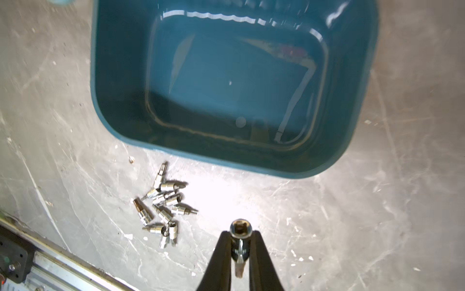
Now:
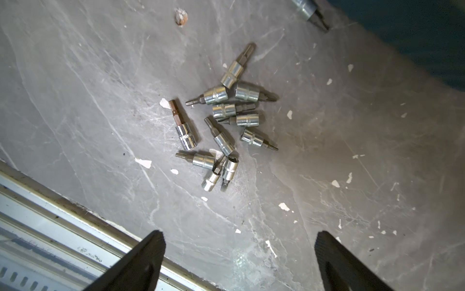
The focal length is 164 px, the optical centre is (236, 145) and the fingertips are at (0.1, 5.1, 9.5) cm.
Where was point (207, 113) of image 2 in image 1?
[152, 202]
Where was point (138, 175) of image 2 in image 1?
[127, 244]
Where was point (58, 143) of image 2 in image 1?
[88, 234]
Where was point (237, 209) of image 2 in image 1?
[188, 257]
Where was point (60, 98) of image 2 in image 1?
[87, 210]
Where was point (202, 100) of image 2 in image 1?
[147, 196]
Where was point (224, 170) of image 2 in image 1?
[168, 233]
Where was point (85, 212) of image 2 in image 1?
[103, 273]
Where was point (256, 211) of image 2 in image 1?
[200, 257]
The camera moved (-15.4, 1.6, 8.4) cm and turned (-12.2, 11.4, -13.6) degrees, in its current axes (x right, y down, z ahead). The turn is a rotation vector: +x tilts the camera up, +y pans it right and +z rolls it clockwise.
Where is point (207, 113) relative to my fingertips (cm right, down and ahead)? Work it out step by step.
In image 1: (152, 202)
Lens distortion: small
With the camera's turn undone = (152, 202) rotated by (12.2, -11.4, 13.6) degrees = (102, 143)
Disparity in x = 102 - 207 = -105 px
Pixels from centre = 102 - 236 = -134 px
Depth = (focal length * move right - pixels from centre * move ahead) / disparity = (164 * (-15.4) - (-134) * 8.4) / (-105) = (-2525.6 - (-1125.6)) / (-105) = -1400 / (-105) = 13.3 cm
Right of the camera ~ -2.4 cm
Down from the camera ~ -2.4 cm
Offset = (right, down, depth) - fingertips = (-2.4, -2.4, 13.3) - (0.1, 5.1, 9.5) = (-2.5, -7.5, 3.8) cm
If I closed now, would that point be between the fingertips? no
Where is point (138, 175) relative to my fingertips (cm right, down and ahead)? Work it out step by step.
In image 1: (127, 244)
Lens distortion: small
With the camera's turn undone = (127, 244) rotated by (12.2, -11.4, 13.6) degrees = (66, 181)
Disparity in x = 66 - 138 = -72 px
Pixels from centre = 66 - 236 = -170 px
Depth = (focal length * move right - pixels from centre * move ahead) / disparity = (164 * (-15.4) - (-170) * 8.4) / (-72) = (-2525.6 - (-1428)) / (-72) = -1097.6 / (-72) = 15.2 cm
Right of the camera ~ -9.1 cm
Down from the camera ~ 2.6 cm
Offset = (right, down, depth) - fingertips = (-9.1, 2.6, 15.2) - (0.1, 5.1, 9.5) = (-9.2, -2.5, 5.7) cm
If I closed now, would that point be between the fingertips? no
